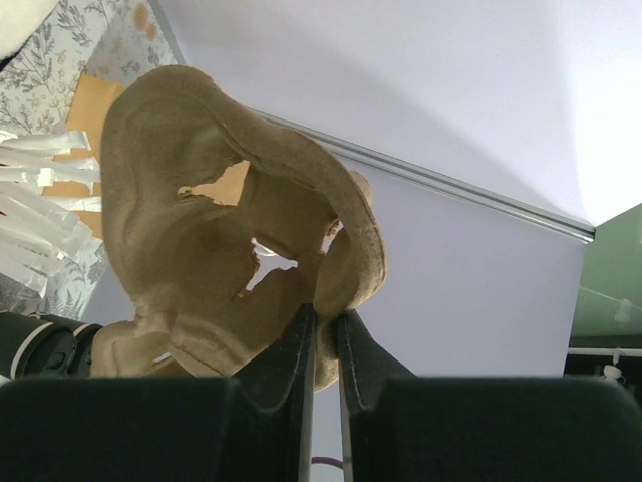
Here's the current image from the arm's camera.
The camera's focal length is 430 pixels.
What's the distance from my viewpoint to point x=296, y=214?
152 mm.
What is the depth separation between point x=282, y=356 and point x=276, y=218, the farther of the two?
68 mm.
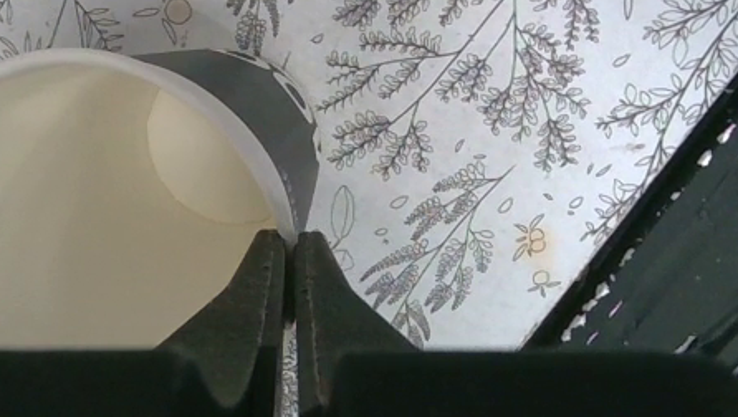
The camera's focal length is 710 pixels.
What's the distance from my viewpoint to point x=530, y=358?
36 mm.
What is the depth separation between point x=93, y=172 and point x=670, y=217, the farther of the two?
54 mm.
